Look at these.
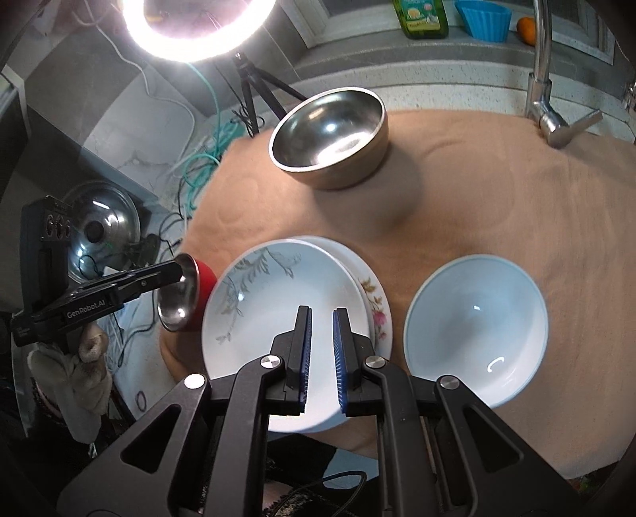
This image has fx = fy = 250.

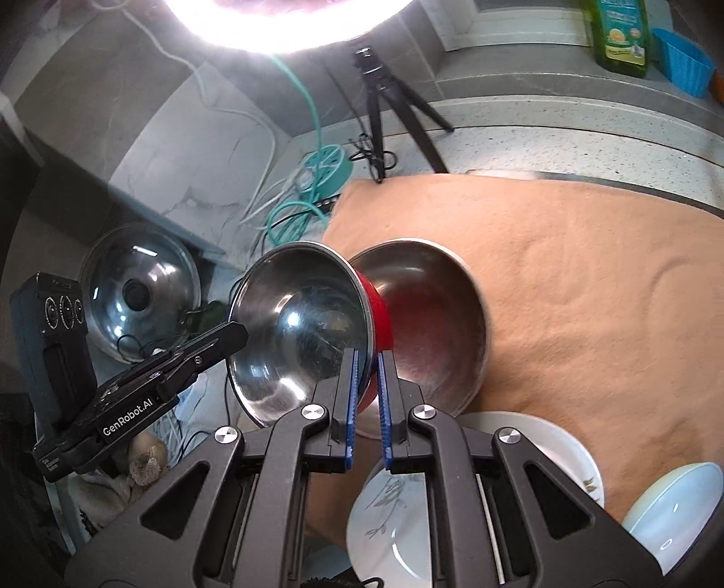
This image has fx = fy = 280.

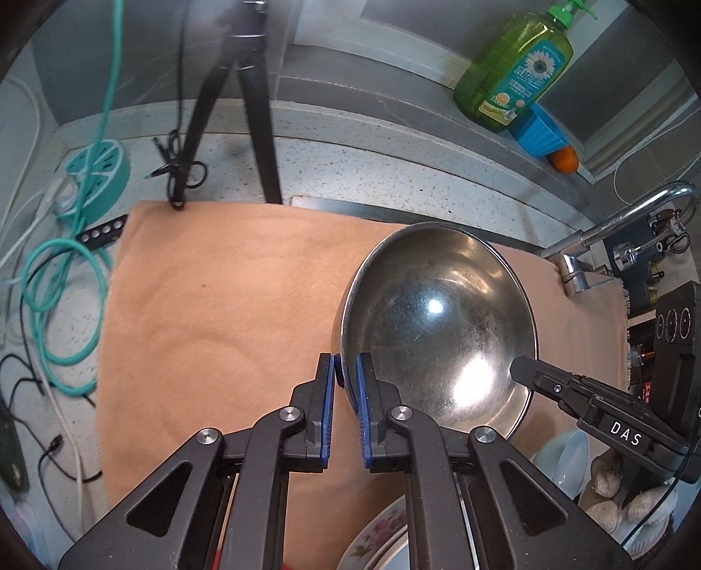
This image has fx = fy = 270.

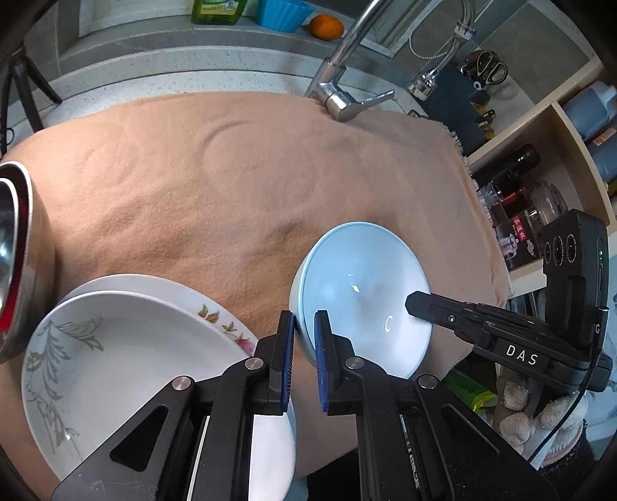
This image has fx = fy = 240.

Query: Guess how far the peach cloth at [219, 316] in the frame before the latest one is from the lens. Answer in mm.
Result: 181 mm from the camera.
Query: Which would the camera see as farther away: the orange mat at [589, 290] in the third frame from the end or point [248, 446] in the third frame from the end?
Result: The more distant is the orange mat at [589, 290] in the third frame from the end.
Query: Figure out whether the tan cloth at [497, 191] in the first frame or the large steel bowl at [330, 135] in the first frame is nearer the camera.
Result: The tan cloth is the nearer one.
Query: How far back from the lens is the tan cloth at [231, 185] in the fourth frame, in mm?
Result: I'd estimate 202 mm.
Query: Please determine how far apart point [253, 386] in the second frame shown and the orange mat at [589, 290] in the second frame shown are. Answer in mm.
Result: 266 mm or so.
